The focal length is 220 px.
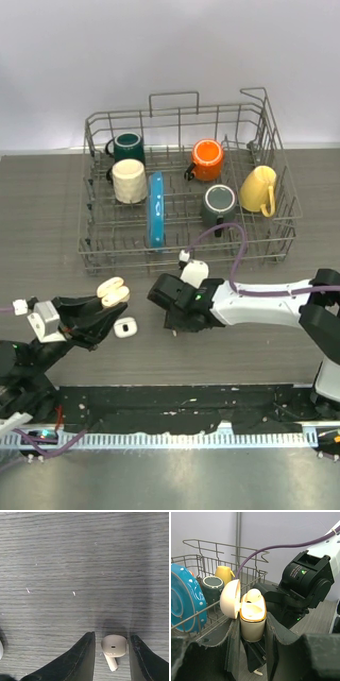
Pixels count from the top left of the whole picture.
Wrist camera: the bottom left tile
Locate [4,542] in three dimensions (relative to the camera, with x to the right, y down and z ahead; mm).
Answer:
(-51, -35, 154)

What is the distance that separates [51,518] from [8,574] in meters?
0.051

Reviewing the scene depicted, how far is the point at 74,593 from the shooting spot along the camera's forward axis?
14.9 centimetres

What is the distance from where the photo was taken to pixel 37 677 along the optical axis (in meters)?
0.076

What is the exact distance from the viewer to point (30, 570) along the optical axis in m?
0.154

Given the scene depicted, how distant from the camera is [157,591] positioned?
0.129 meters

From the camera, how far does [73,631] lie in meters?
0.160

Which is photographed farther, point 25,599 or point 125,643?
point 25,599

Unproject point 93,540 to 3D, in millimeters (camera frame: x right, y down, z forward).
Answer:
(6, -33, 133)

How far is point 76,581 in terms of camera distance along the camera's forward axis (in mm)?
146

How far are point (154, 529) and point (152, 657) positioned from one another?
0.069m

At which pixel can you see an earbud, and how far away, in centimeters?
(113, 648), 14.0 centimeters

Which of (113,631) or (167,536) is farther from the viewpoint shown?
(113,631)

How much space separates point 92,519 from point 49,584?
5.1cm

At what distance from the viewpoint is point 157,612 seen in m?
0.133

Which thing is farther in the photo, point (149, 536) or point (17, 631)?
point (17, 631)

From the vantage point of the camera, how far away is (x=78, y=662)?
93 millimetres

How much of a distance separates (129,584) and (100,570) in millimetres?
20
